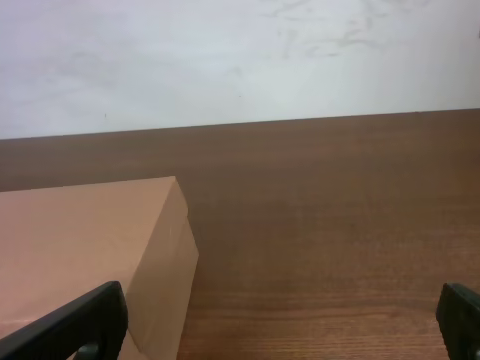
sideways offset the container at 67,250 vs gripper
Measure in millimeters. Left by 145 mm
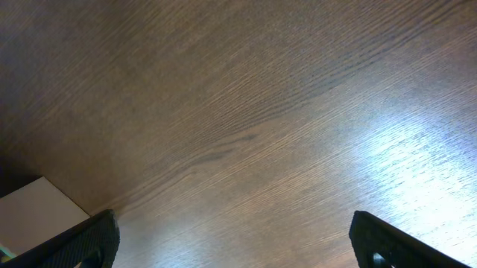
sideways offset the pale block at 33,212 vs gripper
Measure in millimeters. Left by 270 mm
